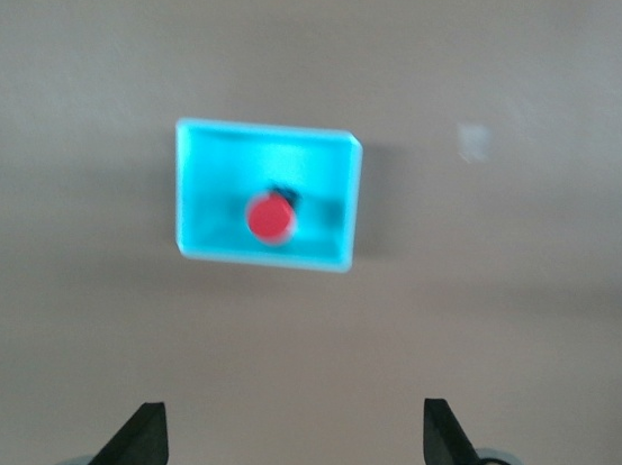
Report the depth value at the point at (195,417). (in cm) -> 48.1 centimeters.
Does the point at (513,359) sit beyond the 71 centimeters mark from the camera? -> No.
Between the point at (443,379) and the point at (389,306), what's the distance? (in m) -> 0.101 meters.
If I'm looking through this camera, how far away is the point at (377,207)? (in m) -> 0.422 meters.
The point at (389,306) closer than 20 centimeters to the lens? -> No.
